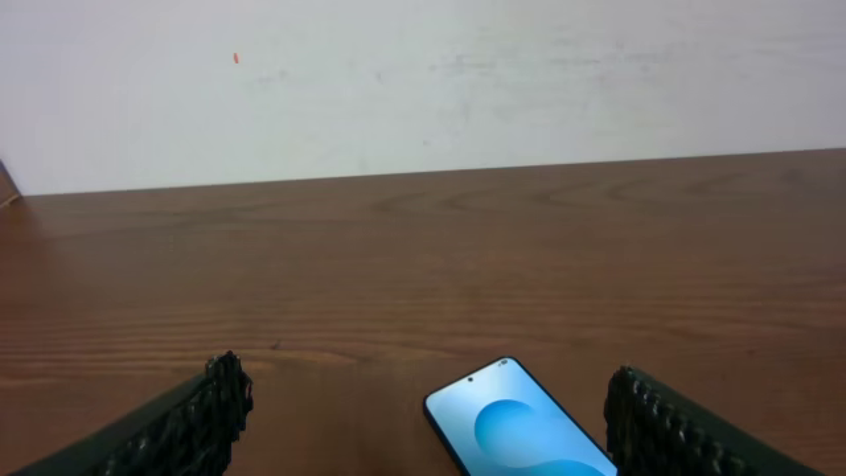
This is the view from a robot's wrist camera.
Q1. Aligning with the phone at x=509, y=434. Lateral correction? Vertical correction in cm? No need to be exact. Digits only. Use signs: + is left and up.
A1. -5, -14

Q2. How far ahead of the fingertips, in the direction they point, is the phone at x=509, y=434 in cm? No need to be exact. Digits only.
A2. 11

